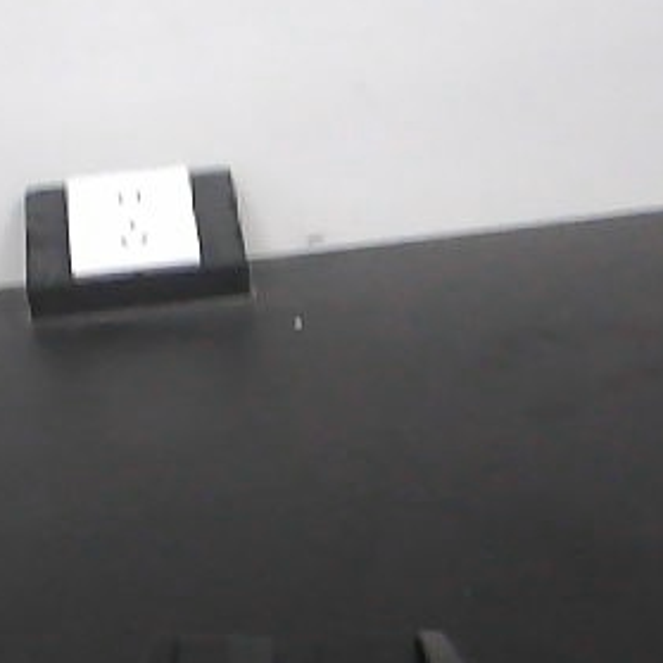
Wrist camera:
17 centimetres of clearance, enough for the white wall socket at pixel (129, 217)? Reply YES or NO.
YES.
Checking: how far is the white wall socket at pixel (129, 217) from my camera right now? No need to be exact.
77 centimetres.
